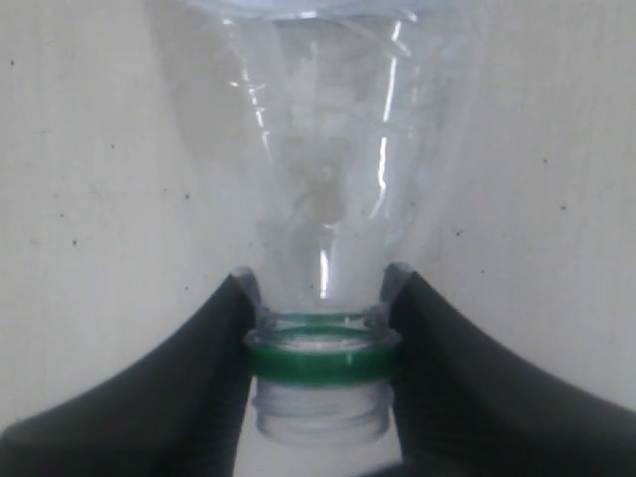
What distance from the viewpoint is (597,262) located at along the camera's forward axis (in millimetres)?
130

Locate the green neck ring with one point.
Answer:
(320, 361)

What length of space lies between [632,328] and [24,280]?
0.184m

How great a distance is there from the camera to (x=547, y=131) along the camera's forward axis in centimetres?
13.0

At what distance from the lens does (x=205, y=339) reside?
9.0 centimetres

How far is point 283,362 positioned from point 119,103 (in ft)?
0.329

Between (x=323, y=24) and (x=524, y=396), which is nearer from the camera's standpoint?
(x=524, y=396)

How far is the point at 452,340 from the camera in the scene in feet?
0.287

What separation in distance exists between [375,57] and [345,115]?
0.017m

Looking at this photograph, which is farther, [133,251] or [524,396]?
[133,251]

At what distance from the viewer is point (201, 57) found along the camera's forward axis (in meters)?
0.143

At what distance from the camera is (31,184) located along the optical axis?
0.162 metres

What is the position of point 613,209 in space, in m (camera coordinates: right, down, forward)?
(0.077, -0.002, 0.128)

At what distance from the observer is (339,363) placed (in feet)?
0.320

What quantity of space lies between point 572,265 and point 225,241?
9.8cm

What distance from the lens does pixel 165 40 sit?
14.7 centimetres

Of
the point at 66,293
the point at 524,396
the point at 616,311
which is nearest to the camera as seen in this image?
the point at 524,396

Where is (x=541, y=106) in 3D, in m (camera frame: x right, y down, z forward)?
(0.059, -0.029, 0.130)
